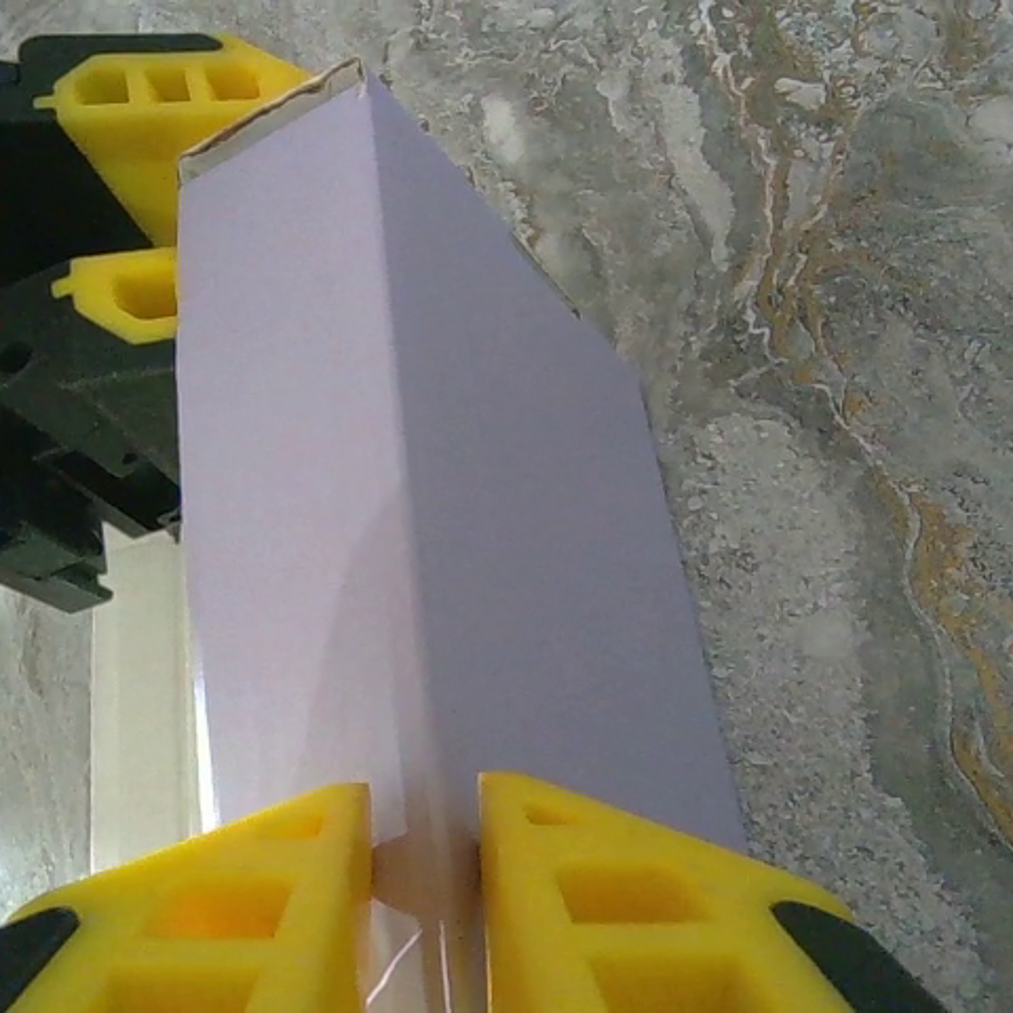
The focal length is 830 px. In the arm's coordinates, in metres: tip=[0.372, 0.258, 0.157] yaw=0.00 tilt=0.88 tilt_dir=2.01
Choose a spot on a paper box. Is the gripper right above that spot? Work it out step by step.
Paper box: pixel (440, 596)
Going straight down, the gripper lands at: (425, 819)
Error right in the image ≈ 0.001 m
Error up in the image ≈ 0.026 m
Image right, in the arm's axes = (cos(yaw), sin(yaw)) = (cos(0.00), sin(0.00)) = (1.000, 0.000)
Image up, in the arm's axes = (-sin(yaw), cos(yaw)) = (0.000, 1.000)
Move = error right · image right + error up · image up = 0.001 · (1.000, 0.000) + 0.026 · (0.000, 1.000) = (0.001, 0.026) m
Target = tip + move = (0.372, 0.258) + (0.001, 0.026) = (0.373, 0.284) m
Distance to move = √(0.001² + 0.026²) = 0.026 m
Lined up (within 0.02 m)? 0.026 ≥ 0.02, so no
